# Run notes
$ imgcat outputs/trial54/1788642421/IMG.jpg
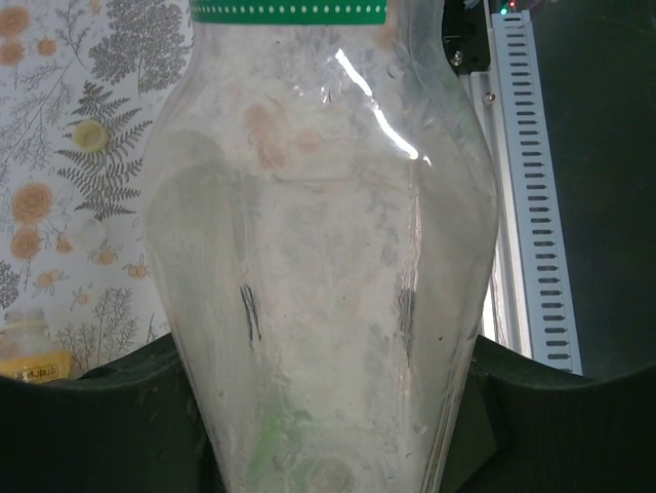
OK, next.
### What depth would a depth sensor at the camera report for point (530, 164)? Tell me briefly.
0.382 m from the camera.

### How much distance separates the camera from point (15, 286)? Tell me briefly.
Looks like 0.371 m.

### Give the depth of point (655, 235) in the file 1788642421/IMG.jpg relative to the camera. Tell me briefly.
Roughly 0.363 m from the viewpoint.

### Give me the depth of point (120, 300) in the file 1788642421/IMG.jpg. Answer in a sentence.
Its depth is about 0.365 m.

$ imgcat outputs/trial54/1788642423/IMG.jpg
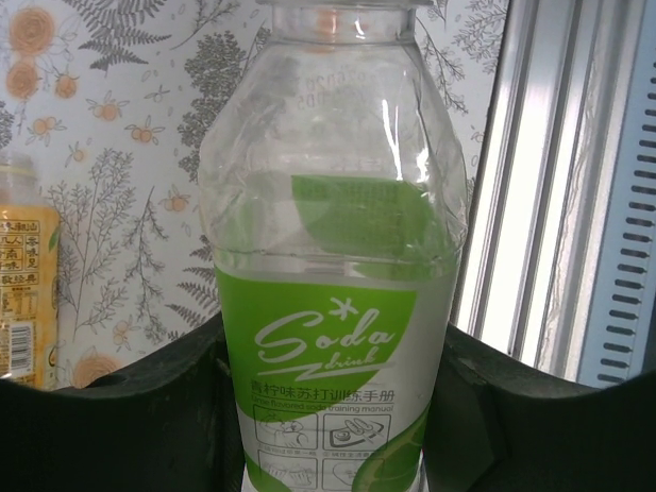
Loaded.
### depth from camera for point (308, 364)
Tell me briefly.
Looks like 0.086 m.

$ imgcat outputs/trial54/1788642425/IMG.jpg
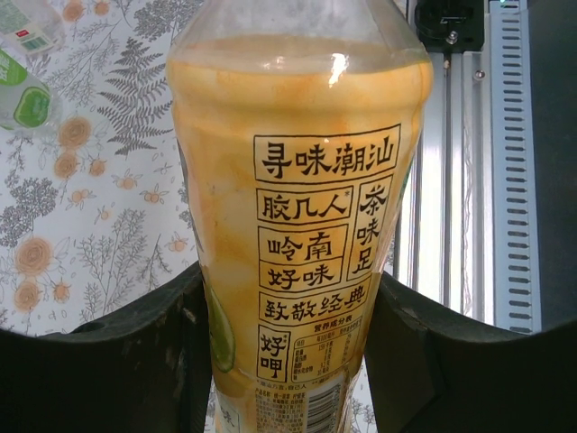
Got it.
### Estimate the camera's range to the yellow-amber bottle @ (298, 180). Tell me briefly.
About 0.066 m from the camera.

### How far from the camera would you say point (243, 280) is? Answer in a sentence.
That's 0.082 m.

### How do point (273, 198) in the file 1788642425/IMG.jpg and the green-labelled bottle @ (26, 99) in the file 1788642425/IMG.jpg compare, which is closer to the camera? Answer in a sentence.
The nearer one is point (273, 198) in the file 1788642425/IMG.jpg.

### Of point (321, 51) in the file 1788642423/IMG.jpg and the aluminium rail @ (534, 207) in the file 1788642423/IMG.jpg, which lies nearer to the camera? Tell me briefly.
Looks like point (321, 51) in the file 1788642423/IMG.jpg.

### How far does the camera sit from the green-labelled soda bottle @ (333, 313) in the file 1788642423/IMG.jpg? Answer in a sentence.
I'd estimate 0.079 m.

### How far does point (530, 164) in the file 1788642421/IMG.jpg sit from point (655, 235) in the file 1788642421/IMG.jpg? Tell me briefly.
0.127 m or so.

